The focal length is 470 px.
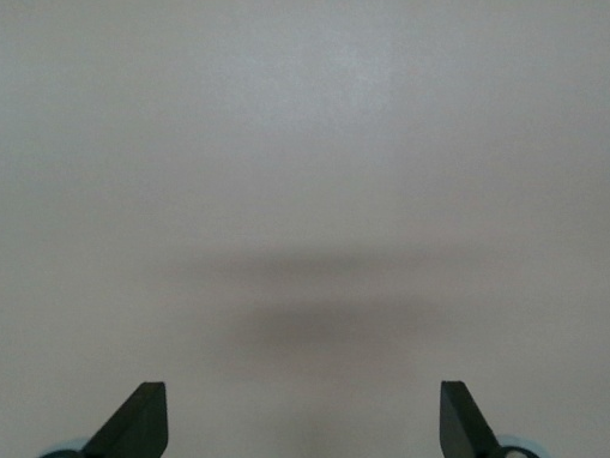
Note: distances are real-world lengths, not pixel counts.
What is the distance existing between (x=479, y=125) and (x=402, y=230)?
6.32 inches

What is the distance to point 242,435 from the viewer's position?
656mm

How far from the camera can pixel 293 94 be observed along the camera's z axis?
559 mm

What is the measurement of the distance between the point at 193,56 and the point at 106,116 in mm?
132

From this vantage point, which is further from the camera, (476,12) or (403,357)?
(403,357)

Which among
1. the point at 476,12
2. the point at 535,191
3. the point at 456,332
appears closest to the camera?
the point at 476,12

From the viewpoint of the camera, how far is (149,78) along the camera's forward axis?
56.9cm

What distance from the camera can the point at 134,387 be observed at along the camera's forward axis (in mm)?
652

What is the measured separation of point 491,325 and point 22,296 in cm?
62.1

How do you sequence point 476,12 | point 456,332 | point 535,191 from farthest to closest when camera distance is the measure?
point 456,332 > point 535,191 > point 476,12

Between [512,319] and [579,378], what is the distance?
4.98 inches

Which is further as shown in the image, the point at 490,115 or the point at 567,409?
the point at 567,409

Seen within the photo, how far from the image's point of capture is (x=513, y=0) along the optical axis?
51.8 centimetres

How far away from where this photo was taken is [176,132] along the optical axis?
22.80 inches

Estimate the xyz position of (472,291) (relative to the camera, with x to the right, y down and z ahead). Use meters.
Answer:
(0.218, 0.081, 0.590)

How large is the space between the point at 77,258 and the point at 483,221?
525mm

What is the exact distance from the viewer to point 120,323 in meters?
0.636

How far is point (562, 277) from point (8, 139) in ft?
2.372

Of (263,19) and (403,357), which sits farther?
(403,357)

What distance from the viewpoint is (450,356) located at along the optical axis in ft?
2.000

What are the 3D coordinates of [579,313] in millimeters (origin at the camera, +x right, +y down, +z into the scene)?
(359, 111, 585)

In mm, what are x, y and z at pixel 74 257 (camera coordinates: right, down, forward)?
(-298, 36, 622)

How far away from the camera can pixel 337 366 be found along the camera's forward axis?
24.60 inches
